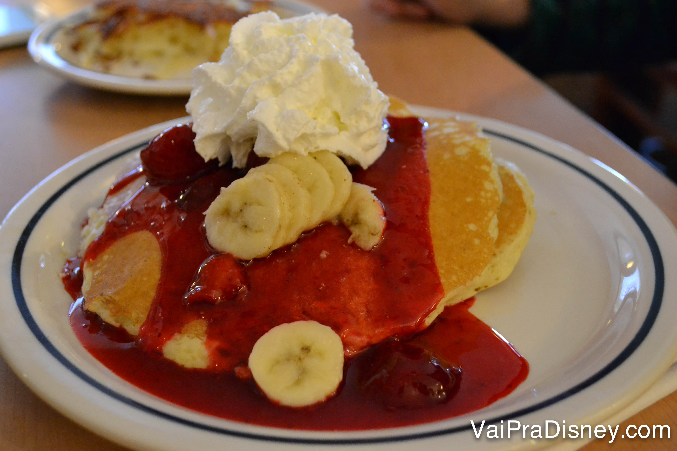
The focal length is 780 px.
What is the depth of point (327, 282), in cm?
27.5
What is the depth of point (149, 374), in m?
0.261
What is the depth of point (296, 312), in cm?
26.9
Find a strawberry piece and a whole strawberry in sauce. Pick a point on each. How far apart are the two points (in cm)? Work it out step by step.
Strawberry piece: at (175, 157), depth ~ 30.4 cm
Whole strawberry in sauce: at (407, 376), depth ~ 25.2 cm
Gap across the image ~ 11.5 cm
Depth gap = 30.4 - 25.2 = 5.2 cm
Straight-line distance = sqrt(gap across the image**2 + depth gap**2) = sqrt(11.5**2 + 5.2**2) = 12.6 cm
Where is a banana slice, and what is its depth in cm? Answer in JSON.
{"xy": [298, 363], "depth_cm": 25.7}
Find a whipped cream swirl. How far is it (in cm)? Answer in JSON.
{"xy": [288, 93], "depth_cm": 28.8}
